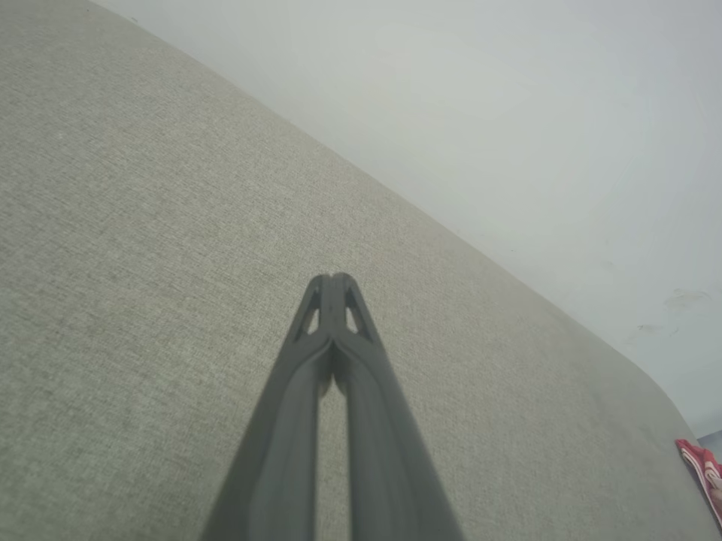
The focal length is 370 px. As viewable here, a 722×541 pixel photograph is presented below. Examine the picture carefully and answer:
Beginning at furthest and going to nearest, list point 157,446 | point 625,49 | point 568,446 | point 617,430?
point 625,49 → point 617,430 → point 568,446 → point 157,446

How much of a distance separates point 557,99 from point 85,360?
2.123ft

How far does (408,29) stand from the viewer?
51.3cm

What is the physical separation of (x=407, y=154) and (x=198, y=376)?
533 millimetres

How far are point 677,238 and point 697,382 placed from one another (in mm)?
459

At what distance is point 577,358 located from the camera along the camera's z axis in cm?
45.1

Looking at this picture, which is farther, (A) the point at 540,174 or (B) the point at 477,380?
(A) the point at 540,174

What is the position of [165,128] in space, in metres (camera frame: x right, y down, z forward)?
(-0.153, -0.112, 0.276)

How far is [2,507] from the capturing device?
118 mm

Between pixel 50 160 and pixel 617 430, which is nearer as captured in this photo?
pixel 50 160

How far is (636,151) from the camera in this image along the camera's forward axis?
0.582m

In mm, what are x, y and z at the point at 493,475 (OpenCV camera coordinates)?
(90, 138, 252)

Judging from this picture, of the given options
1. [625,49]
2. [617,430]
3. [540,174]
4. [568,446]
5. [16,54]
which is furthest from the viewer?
[540,174]

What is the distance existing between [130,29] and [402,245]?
36.8 centimetres

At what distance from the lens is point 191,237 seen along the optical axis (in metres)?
0.222

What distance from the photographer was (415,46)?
0.525 m

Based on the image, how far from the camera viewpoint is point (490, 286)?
438 millimetres

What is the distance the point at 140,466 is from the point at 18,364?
6.4 cm

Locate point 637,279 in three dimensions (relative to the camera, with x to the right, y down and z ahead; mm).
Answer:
(543, 17, 727)

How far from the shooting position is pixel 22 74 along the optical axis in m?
0.228

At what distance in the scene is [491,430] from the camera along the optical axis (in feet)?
0.901

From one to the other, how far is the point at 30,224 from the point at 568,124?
66.3 cm

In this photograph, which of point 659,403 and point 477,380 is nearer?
point 477,380
